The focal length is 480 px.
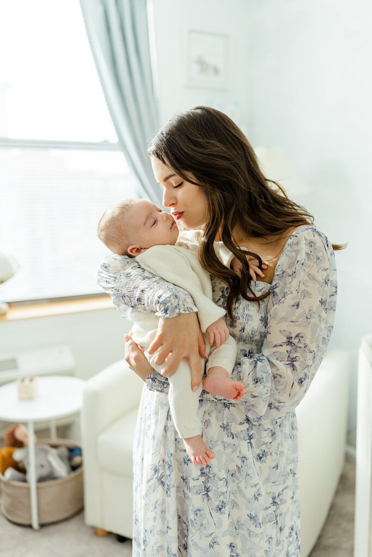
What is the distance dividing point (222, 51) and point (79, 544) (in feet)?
9.72

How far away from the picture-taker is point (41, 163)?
2.83 m

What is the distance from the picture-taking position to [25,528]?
6.95ft

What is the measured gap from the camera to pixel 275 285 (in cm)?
100

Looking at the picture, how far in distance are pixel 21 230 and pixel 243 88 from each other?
1.79 meters

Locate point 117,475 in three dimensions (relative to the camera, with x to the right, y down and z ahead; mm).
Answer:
(-278, 796, 1922)

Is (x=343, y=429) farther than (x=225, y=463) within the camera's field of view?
Yes

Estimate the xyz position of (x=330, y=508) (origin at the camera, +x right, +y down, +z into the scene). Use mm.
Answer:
(663, 1056, 2182)

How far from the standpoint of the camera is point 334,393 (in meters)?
2.10

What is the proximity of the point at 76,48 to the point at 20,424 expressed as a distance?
218 centimetres

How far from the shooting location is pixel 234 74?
325 cm

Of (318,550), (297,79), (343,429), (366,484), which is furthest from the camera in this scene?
(297,79)

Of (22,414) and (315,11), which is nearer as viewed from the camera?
(22,414)

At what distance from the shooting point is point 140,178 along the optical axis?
2914mm

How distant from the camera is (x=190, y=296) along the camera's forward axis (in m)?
0.97

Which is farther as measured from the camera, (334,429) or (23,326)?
(23,326)

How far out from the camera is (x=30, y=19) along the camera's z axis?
2.69m

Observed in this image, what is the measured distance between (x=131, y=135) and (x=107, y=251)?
2.47ft

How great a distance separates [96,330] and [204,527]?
194 centimetres

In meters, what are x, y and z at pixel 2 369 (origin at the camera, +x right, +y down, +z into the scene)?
(-0.99, 0.49, 2.58)

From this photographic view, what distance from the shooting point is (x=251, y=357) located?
3.46 feet

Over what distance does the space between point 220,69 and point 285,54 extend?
47cm

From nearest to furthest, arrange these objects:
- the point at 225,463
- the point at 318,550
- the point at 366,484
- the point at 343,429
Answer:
1. the point at 225,463
2. the point at 366,484
3. the point at 318,550
4. the point at 343,429
